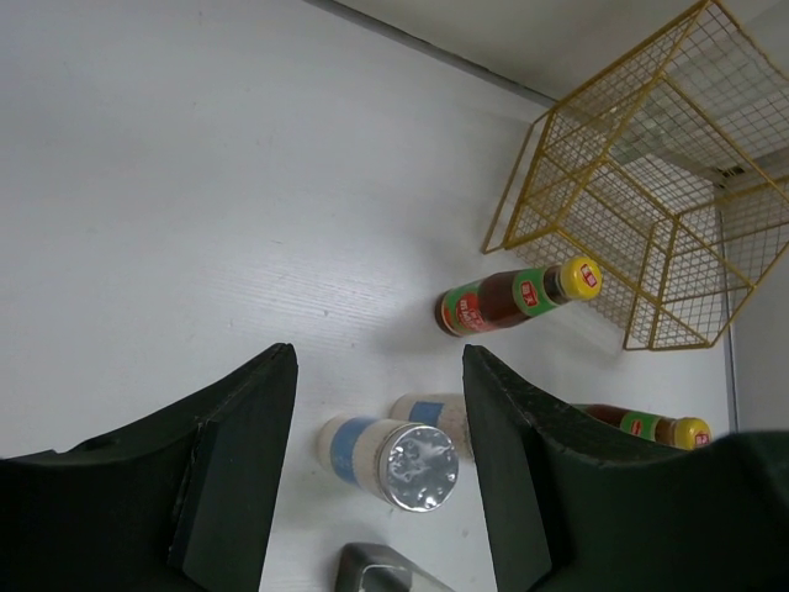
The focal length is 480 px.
To reach the silver lid at (417, 461), the hand has to go right.
Looking through the camera, the silver lid at (417, 461) is about 32 cm away.
